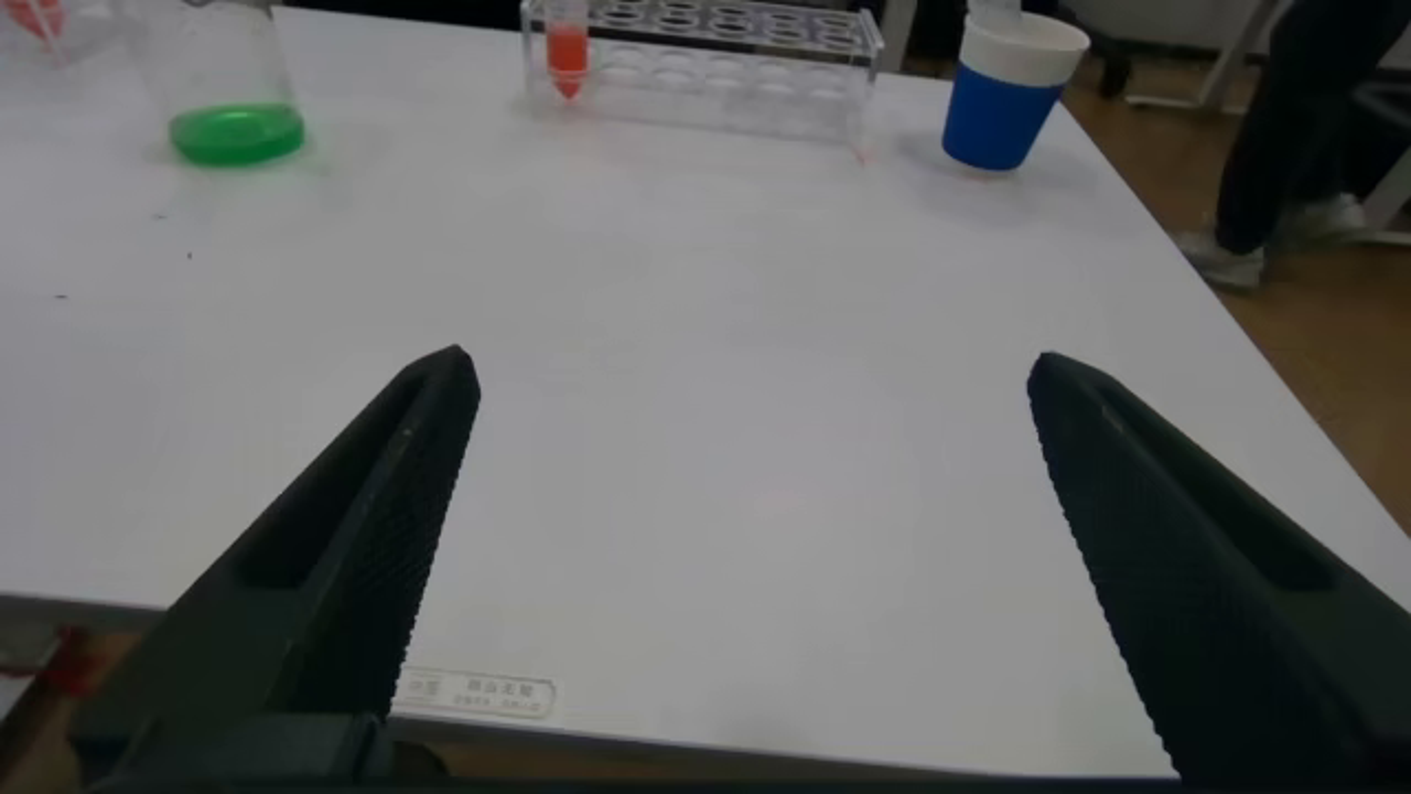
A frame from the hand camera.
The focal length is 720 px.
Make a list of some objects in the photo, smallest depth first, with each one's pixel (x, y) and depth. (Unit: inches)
clear beaker with green liquid: [217, 71]; 15.3 in
blue and white paper cup: [1010, 78]; 17.6 in
clear container with red liquid: [726, 65]; 22.1 in

